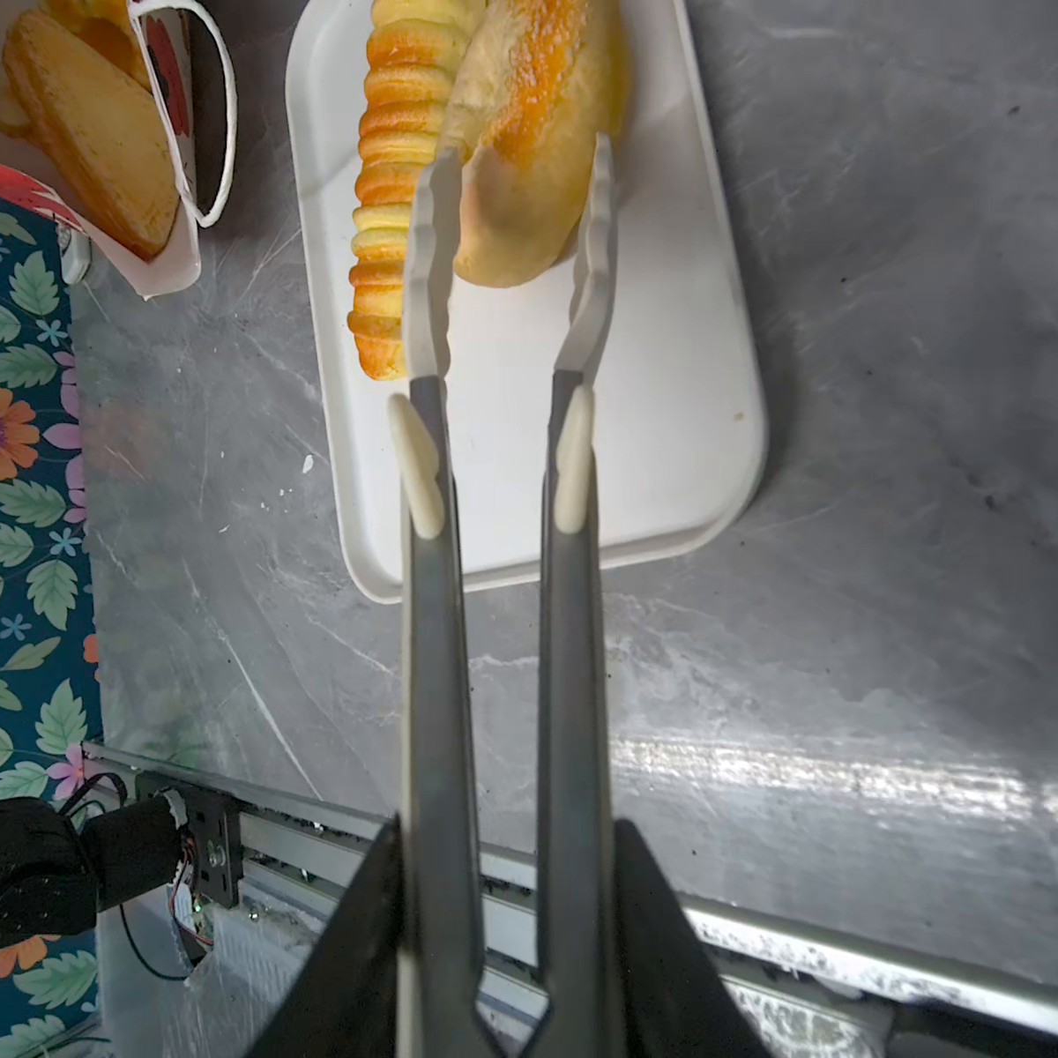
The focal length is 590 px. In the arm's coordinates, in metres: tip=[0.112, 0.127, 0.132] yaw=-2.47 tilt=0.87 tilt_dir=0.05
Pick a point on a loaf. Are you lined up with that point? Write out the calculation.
Loaf: pixel (415, 46)
Going straight down, the gripper lands at: (773, 682)
Gap right in the image ≈ -0.126 m
Gap up in the image ≈ 0.228 m
Image right, in the arm's axes = (cos(yaw), sin(yaw)) = (cos(-2.47), sin(-2.47)) = (-0.783, -0.622)
Image up, in the arm's axes = (-sin(yaw), cos(yaw)) = (0.622, -0.783)
Move = gap right * image right + gap up * image up = -0.126 * (-0.783, -0.622) + 0.228 * (0.622, -0.783) = (0.240, -0.100) m
Target = tip + move = (0.112, 0.127) + (0.240, -0.100) = (0.352, 0.027) m
Length of the move = sqrt(0.240^2 + (-0.100)^2) = 0.260 m
Lined up (within 0.02 m)? 0.260 >= 0.02, so no
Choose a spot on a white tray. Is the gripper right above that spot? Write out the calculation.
White tray: pixel (680, 406)
Going straight down, the gripper lands at: (773, 682)
Gap right in the image ≈ -0.027 m
Gap up in the image ≈ 0.083 m
Image right, in the arm's axes = (cos(yaw), sin(yaw)) = (cos(-2.47), sin(-2.47)) = (-0.783, -0.622)
Image up, in the arm's axes = (-sin(yaw), cos(yaw)) = (0.622, -0.783)
Move = gap right * image right + gap up * image up = -0.027 * (-0.783, -0.622) + 0.083 * (0.622, -0.783) = (0.073, -0.048) m
Target = tip + move = (0.112, 0.127) + (0.073, -0.048) = (0.185, 0.079) m
Length of the move = sqrt(0.073^2 + (-0.048)^2) = 0.087 m
Lined up (within 0.02 m)? 0.087 >= 0.02, so no
